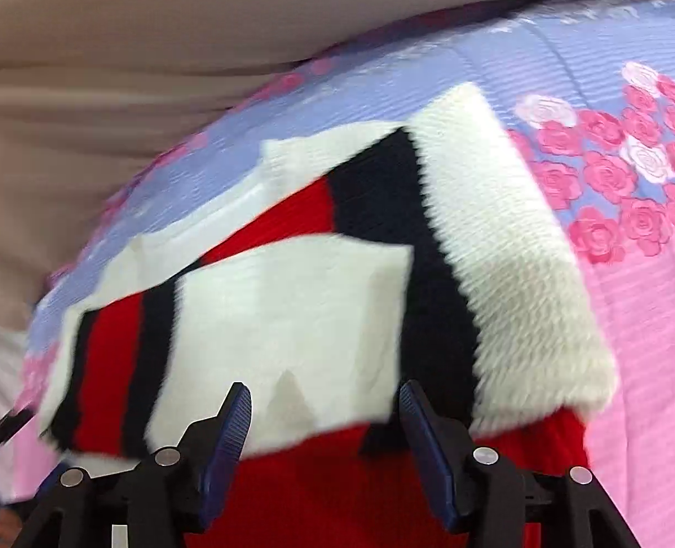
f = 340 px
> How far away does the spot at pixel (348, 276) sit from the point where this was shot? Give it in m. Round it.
0.16
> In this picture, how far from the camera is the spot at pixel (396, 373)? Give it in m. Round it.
0.13
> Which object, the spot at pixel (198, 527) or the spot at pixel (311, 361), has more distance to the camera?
spot at pixel (311, 361)
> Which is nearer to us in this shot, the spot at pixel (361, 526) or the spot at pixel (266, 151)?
spot at pixel (361, 526)
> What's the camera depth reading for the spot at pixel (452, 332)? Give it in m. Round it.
0.12
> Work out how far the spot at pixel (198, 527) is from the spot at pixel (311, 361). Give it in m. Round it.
0.10
